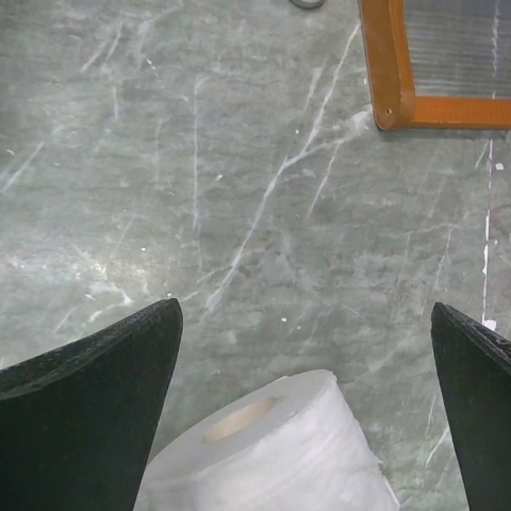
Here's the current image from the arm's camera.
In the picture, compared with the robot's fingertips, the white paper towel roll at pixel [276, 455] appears lower.
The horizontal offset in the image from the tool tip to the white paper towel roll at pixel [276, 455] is 13mm to the left.
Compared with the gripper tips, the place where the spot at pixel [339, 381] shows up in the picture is lower.
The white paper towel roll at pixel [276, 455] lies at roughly 185mm from the camera.
